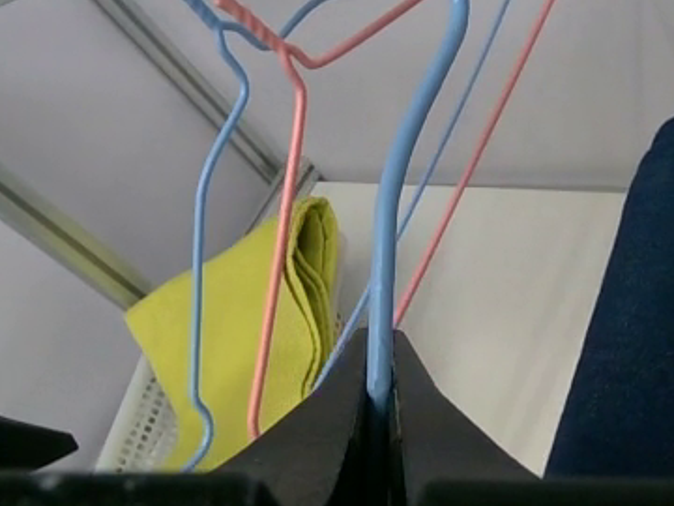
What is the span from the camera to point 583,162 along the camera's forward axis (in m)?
0.71

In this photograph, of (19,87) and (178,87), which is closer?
(19,87)

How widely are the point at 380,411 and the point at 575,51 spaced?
1.851ft

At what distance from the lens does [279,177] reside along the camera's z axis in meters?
1.04

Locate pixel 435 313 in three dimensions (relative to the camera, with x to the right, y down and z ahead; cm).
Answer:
(10.1, 6.2, 74.1)

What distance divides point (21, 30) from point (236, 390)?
49.5 centimetres

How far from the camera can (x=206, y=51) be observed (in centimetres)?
92.4

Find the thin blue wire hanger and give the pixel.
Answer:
[437, 74]

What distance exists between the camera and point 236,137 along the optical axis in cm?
104.2

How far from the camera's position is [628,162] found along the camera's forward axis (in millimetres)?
675

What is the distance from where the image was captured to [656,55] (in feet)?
1.82

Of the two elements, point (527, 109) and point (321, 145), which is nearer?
point (527, 109)

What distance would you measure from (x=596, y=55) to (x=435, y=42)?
15.7 cm

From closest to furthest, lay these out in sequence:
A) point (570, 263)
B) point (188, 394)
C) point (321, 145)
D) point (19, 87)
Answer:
point (570, 263)
point (188, 394)
point (19, 87)
point (321, 145)

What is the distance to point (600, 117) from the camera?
0.65 meters

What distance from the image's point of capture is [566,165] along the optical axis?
73.1cm

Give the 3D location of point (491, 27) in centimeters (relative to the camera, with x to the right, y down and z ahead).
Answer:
(13.4, -19.6, 62.6)

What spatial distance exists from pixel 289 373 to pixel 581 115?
0.35m
